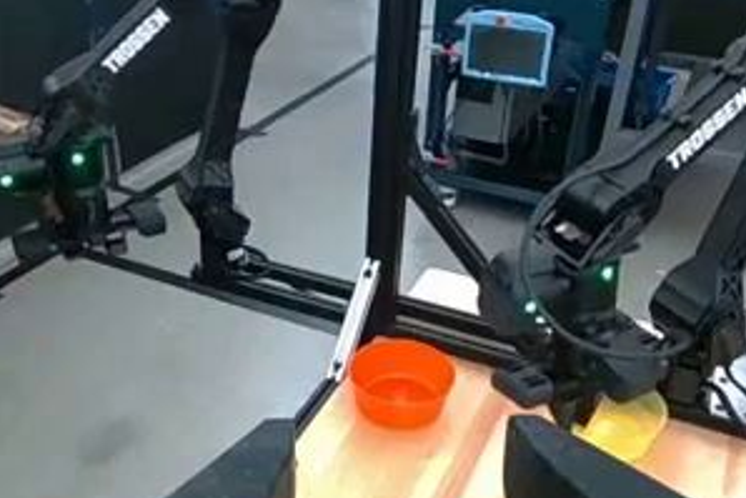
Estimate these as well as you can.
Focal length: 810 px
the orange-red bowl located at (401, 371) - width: 108 mm.
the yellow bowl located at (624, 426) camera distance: 831 mm.
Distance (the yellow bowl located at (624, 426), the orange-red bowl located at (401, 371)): 241 mm.
